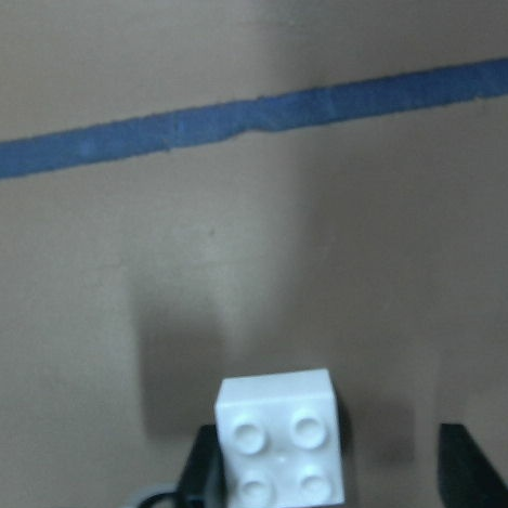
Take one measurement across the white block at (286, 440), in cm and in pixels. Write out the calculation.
Physical size ~ 3.3 cm
Edge pixels: (222, 447), (338, 435)
Size in pixels = sqrt((338 - 222)**2 + (447 - 435)**2) = 117 px
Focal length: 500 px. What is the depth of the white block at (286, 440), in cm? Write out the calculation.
Depth = focal length * physical size / size in pixels = 500 * 3.3 / 117 = 14.1 cm
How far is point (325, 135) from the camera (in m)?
0.151
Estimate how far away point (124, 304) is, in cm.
15.7
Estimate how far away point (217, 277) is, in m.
0.156
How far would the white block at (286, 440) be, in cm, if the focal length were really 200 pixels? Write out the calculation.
Depth = focal length * physical size / size in pixels = 200 * 3.3 / 117 = 5.6 cm
